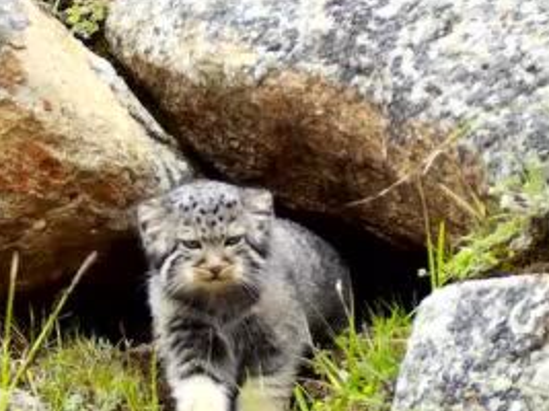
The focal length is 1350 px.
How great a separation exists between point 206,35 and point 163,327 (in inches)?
61.5

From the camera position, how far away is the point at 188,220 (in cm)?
654

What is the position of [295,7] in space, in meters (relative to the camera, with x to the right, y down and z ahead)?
(0.10, -1.02, 6.92)

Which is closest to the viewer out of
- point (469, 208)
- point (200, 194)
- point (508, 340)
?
point (508, 340)

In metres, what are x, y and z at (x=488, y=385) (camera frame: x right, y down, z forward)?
(0.73, 0.62, 4.66)

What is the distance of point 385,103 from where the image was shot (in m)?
6.30

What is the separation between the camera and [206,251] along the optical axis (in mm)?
6549

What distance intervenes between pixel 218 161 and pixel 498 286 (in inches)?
110

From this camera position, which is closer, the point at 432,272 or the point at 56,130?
the point at 432,272

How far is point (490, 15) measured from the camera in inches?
243

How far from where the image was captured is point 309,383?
6.66m

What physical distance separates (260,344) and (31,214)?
1.31m

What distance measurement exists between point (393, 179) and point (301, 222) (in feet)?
4.64

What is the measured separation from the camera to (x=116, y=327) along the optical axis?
7663mm

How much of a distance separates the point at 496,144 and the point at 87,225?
2183 mm

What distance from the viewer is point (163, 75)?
735cm

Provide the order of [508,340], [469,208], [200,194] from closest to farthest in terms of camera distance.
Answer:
1. [508,340]
2. [469,208]
3. [200,194]

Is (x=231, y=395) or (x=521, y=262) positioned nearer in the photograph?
(x=521, y=262)

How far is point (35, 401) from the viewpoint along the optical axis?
20.2 ft

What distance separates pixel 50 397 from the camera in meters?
6.26

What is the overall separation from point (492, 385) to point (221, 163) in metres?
3.12

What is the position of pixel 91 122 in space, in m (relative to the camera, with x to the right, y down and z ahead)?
(-0.91, -0.41, 6.65)

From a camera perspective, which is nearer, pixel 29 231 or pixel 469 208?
pixel 469 208
